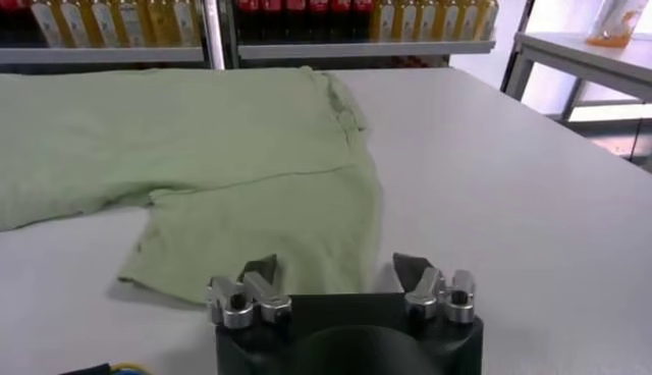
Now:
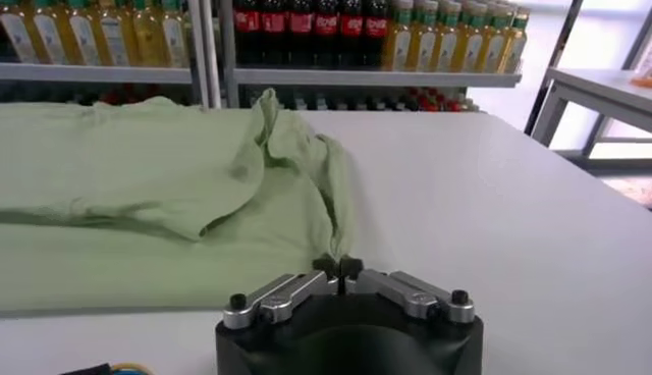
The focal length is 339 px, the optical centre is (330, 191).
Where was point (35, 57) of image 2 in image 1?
[62, 42]
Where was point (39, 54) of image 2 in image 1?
[65, 39]
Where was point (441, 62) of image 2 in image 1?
[423, 32]
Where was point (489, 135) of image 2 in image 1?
[453, 82]
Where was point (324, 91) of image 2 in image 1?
[319, 64]
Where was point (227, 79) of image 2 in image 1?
[233, 56]
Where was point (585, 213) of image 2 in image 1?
[511, 126]
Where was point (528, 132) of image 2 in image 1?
[502, 93]
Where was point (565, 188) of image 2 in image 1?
[502, 112]
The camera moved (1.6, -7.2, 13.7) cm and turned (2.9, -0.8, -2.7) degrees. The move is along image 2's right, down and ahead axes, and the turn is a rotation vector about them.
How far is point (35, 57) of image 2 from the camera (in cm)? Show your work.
In image 1: (62, 42)
Lens distortion: small
Corrected for the turn = (62, 42) rotated by (-2.9, 0.8, 2.7) degrees = (82, 52)
Disparity in x = 82 - 35 = 47 px
Pixels from centre = 82 - 330 = -248 px
Depth = (focal length × move right - pixels from centre × move ahead) / disparity = (339 × 1.6 - (-248) × 13.7) / 47 = (542.4 - (-3397.6)) / 47 = 3940 / 47 = 83.8 cm
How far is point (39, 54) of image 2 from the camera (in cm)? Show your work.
In image 1: (65, 39)
Lens distortion: small
Corrected for the turn = (65, 39) rotated by (-2.9, 0.8, 2.7) degrees = (85, 49)
Disparity in x = 85 - 39 = 46 px
Pixels from centre = 85 - 330 = -245 px
Depth = (focal length × move right - pixels from centre × move ahead) / disparity = (339 × 1.6 - (-245) × 13.7) / 46 = (542.4 - (-3356.5)) / 46 = 3898.9 / 46 = 84.8 cm
